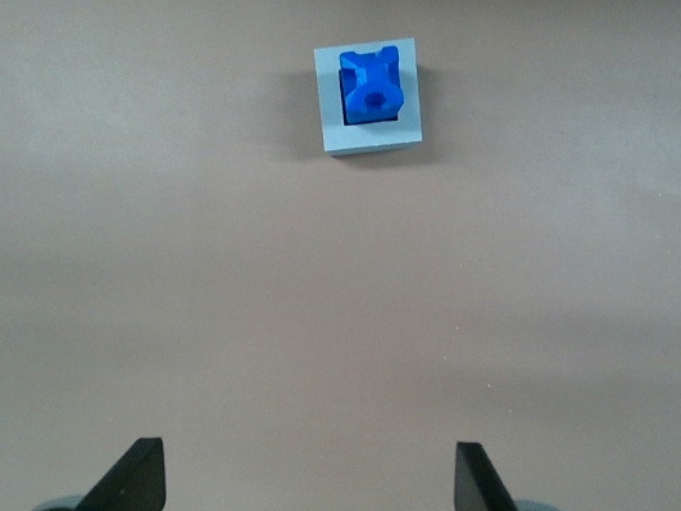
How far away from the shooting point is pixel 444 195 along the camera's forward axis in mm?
540

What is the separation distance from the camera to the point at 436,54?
0.52 m

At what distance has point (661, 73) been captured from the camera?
1.703 feet

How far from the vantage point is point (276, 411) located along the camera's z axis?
0.58m

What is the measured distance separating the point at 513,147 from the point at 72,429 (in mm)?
603

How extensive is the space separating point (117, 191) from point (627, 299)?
1.913 feet

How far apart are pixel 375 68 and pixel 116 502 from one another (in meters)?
0.35

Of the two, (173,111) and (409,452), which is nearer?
(173,111)

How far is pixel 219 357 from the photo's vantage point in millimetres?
569

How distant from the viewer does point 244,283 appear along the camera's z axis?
0.56m

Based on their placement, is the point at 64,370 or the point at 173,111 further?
the point at 64,370

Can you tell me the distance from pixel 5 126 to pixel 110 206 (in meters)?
0.14

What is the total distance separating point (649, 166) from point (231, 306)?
486 mm

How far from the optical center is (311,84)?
1.731ft

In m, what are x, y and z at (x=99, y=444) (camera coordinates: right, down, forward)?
(-0.289, 0.227, 0.586)

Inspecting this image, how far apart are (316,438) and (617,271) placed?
0.40 metres

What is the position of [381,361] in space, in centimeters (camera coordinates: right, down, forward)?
(4.7, 12.2, 56.5)

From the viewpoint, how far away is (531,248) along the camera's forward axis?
0.55m

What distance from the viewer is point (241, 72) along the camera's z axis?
1.731 ft

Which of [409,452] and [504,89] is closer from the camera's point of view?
[504,89]

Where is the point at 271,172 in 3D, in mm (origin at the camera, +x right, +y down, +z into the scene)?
(-75, -89, 541)
